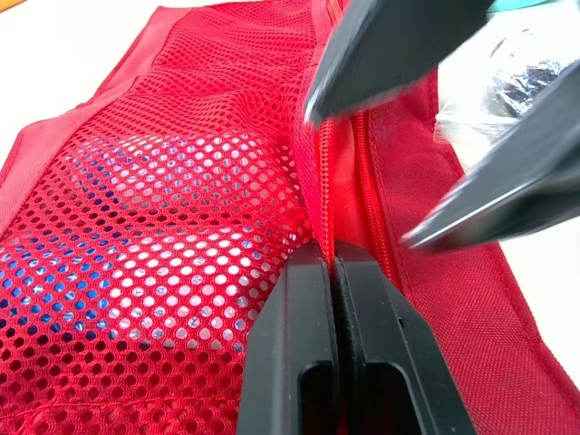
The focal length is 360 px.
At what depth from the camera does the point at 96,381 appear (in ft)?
0.27

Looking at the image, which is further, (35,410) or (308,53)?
(308,53)

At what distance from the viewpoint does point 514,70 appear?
18.7 cm

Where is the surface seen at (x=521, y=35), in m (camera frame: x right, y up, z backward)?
(0.140, 0.112, -0.214)

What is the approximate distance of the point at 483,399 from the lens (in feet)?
0.27

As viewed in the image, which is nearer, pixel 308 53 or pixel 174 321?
pixel 174 321

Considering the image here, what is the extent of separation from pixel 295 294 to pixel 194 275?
0.04 metres

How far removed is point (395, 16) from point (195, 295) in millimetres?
82

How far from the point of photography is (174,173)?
11.9cm

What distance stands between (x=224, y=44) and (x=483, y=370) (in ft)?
0.65

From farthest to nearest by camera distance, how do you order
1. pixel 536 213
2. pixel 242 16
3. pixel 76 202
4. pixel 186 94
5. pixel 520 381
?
pixel 242 16 → pixel 186 94 → pixel 76 202 → pixel 520 381 → pixel 536 213

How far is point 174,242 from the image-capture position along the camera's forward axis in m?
0.10

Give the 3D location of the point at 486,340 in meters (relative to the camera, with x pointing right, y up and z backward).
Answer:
(0.050, -0.031, -0.091)

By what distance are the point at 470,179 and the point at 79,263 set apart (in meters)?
0.10

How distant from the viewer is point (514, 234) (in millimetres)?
68

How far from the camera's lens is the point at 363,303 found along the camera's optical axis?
0.07 meters

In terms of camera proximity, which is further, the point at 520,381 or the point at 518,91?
the point at 518,91

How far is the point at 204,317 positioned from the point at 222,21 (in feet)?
0.66

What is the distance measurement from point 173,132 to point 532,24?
234 millimetres

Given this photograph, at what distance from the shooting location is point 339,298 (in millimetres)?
69

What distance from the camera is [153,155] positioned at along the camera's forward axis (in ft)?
0.41

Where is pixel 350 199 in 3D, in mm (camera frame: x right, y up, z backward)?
(19, 6, -117)

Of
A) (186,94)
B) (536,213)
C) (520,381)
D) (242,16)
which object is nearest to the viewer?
(536,213)
